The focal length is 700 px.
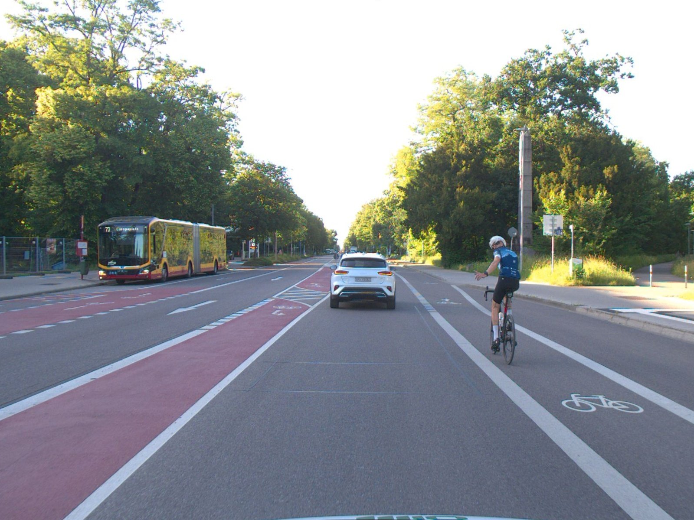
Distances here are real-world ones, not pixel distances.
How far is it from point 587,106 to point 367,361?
2247 inches

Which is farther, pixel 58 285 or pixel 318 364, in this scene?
pixel 58 285

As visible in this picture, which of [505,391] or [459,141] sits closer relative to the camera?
[505,391]

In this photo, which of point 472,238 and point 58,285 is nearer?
point 58,285

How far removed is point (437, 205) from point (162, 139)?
23.4 metres

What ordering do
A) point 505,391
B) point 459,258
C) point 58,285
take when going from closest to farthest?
point 505,391 → point 58,285 → point 459,258

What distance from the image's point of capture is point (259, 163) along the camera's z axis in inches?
3086

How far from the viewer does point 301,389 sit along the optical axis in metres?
8.00

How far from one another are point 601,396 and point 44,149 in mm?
47747

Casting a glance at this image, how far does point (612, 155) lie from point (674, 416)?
5683 cm

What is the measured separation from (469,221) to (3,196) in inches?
1552

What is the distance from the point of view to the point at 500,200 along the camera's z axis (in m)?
61.6

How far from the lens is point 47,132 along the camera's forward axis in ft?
165

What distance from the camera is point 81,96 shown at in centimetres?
5027

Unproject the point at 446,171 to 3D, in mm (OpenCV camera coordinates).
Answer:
(9170, -7840, 64465)

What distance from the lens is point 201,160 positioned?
57.9m

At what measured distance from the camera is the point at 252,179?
2998 inches

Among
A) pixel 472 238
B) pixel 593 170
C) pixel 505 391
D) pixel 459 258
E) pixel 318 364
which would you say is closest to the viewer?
pixel 505 391

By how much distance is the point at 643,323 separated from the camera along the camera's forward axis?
15548 mm

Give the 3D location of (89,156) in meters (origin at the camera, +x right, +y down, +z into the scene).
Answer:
(-18.98, -7.31, 52.37)

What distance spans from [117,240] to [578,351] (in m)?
27.8

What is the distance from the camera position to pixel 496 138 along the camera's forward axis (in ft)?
214

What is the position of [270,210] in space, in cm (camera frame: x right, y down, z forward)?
(-857, -534, 7944)
